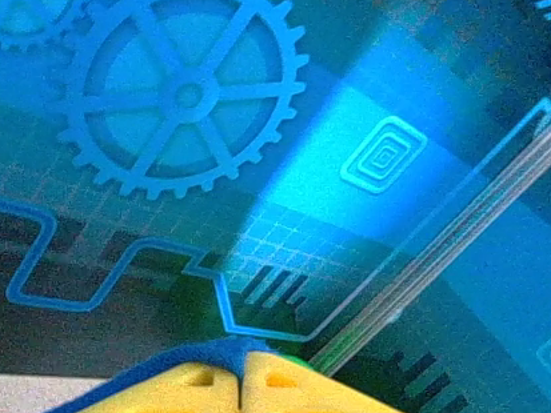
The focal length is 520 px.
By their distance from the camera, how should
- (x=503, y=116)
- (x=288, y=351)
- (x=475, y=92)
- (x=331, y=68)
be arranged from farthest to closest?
1. (x=288, y=351)
2. (x=503, y=116)
3. (x=475, y=92)
4. (x=331, y=68)

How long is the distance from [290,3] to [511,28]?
0.341 meters

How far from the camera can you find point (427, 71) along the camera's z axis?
0.689 m

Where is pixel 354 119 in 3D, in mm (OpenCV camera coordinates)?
(102, -115, 691)

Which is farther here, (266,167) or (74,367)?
(74,367)

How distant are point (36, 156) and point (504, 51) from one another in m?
0.619

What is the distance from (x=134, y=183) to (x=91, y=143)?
3.10 inches

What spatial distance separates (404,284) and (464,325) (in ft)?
0.412

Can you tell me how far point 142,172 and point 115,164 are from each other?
3.5 centimetres

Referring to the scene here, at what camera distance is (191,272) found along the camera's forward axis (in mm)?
750

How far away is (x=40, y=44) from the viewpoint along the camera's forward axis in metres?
0.451

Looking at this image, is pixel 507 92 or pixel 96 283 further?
pixel 507 92

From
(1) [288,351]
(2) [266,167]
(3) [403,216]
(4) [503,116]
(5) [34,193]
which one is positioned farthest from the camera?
(1) [288,351]

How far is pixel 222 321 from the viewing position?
864 mm

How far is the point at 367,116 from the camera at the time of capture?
2.290 feet

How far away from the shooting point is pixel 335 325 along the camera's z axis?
1.037 m

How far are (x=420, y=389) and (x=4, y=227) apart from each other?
0.750 m

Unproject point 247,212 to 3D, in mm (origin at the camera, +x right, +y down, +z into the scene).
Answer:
(-40, 8, 720)

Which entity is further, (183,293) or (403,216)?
(403,216)

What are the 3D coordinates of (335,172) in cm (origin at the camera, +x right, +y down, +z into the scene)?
(8.3, -4.8, 74.3)

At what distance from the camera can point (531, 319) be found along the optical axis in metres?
0.858

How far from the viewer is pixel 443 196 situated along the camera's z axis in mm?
895

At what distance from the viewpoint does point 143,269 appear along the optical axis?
27.62 inches
